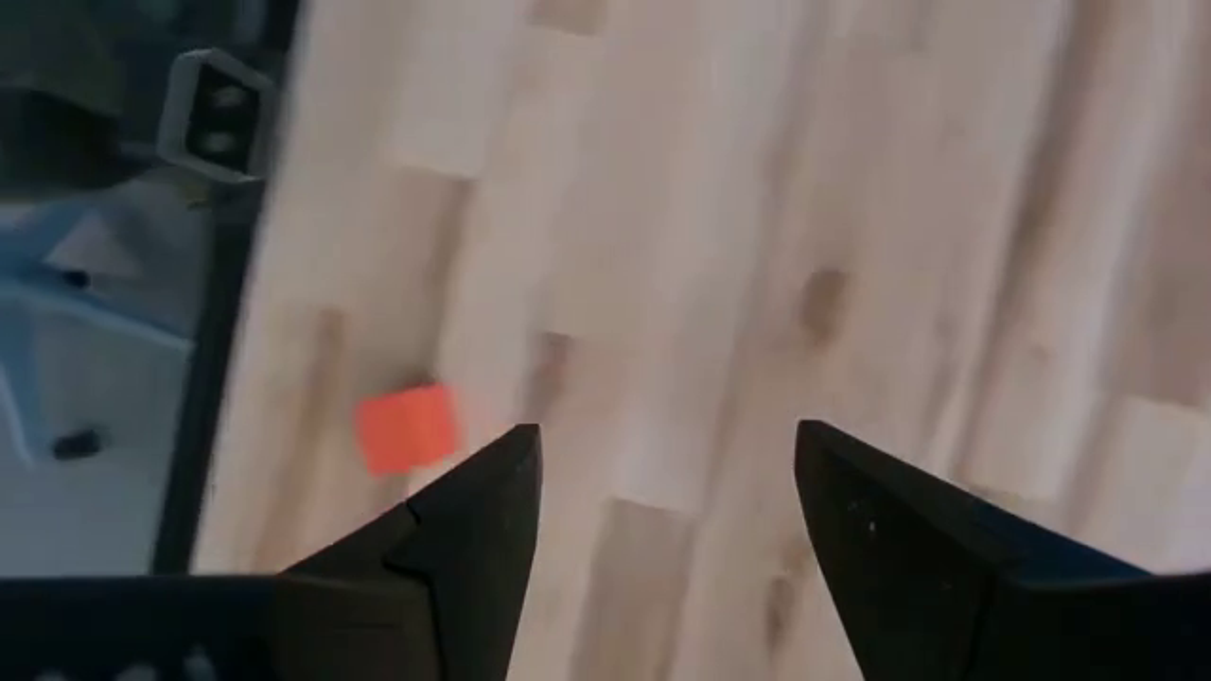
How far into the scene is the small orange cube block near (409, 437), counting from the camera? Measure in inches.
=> In this image, the depth of the small orange cube block near (409, 437) is roughly 9.5 in.
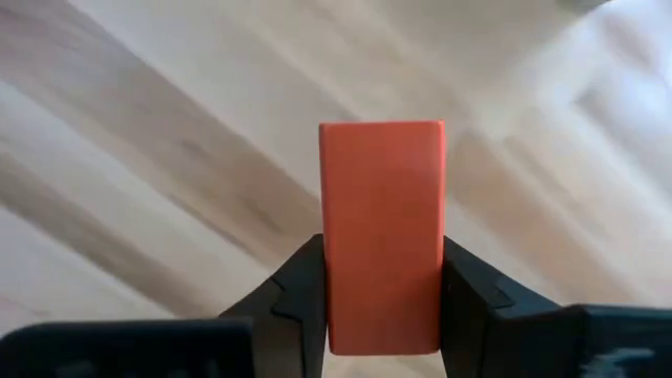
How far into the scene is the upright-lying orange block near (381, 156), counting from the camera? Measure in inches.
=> In this image, the depth of the upright-lying orange block near (381, 156) is roughly 3.0 in.
